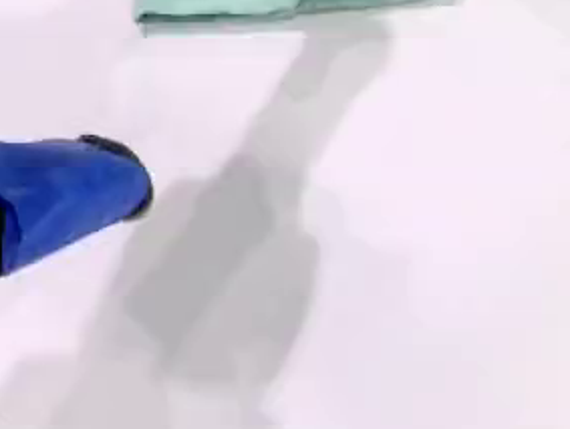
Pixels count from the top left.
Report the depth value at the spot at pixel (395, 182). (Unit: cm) 14.3 cm, roughly.
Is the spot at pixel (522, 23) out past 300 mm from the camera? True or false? false
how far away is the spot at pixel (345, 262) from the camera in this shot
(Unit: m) Approximately 0.146 m.
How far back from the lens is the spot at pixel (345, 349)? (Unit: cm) Its depth is about 14.4 cm.
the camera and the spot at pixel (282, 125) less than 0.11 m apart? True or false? false
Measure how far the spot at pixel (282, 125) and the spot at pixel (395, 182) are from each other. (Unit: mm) Roughly 26 mm in a straight line.
